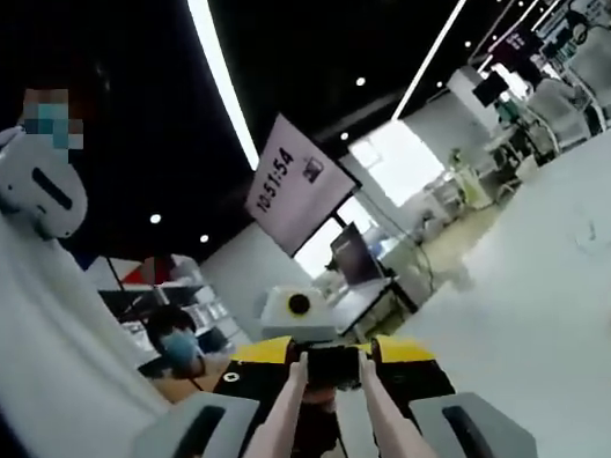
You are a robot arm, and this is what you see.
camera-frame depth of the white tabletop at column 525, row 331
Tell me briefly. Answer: 24.5 centimetres.
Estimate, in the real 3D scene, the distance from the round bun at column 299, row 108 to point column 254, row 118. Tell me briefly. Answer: I don't see any round bun in this image.
